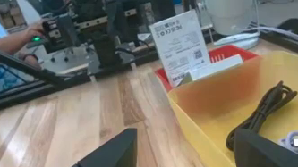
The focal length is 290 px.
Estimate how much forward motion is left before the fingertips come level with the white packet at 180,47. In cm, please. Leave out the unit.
39.9

